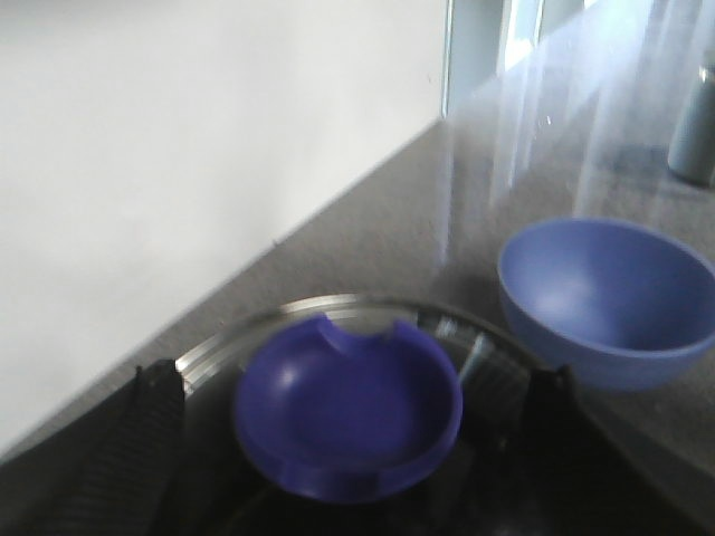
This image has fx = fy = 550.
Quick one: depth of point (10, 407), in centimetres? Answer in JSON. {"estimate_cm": 36.4}
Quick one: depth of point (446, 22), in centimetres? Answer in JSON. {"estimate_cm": 70.2}
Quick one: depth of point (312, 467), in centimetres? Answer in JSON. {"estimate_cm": 14.3}
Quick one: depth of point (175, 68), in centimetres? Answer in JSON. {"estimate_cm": 38.4}
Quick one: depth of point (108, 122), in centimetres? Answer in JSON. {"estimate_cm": 35.6}
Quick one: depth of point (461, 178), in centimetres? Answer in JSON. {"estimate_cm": 64.5}
